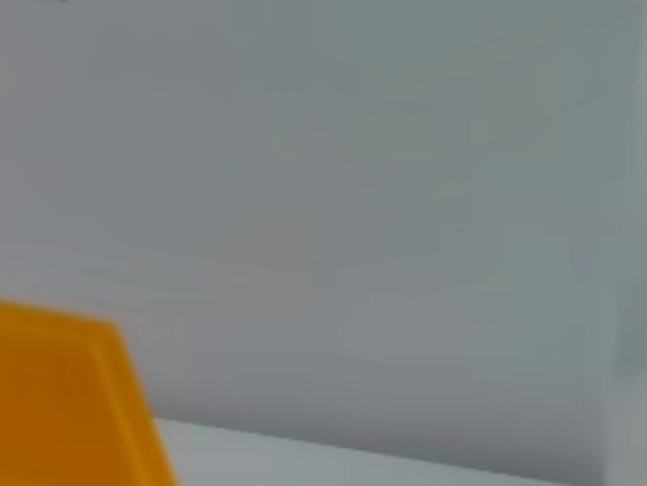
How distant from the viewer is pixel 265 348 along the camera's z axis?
0.865 meters

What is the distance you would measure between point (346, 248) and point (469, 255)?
0.216ft

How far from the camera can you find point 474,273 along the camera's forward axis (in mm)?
837

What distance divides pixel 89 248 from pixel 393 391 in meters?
0.189

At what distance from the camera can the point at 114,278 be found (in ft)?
2.877

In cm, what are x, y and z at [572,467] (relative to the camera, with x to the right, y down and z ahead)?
(12.7, 11.5, 83.3)

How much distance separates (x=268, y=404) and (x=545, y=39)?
0.250 meters

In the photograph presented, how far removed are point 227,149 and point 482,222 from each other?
0.471ft

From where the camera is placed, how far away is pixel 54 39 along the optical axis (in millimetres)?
866

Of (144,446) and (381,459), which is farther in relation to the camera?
(381,459)

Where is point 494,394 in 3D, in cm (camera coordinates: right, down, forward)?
(8.9, 7.9, 84.1)

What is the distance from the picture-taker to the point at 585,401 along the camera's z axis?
83.0 cm

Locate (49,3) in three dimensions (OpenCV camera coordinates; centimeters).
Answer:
(-15.6, -13.7, 86.4)

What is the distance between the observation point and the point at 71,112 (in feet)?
2.853

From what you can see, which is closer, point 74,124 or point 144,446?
point 144,446

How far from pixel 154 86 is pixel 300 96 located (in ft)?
0.276

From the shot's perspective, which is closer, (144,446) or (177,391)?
(144,446)

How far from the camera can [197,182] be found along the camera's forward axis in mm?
861

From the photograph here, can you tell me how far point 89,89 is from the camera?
866mm

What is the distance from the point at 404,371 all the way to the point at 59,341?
35.4 centimetres

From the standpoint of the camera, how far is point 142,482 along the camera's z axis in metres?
0.503
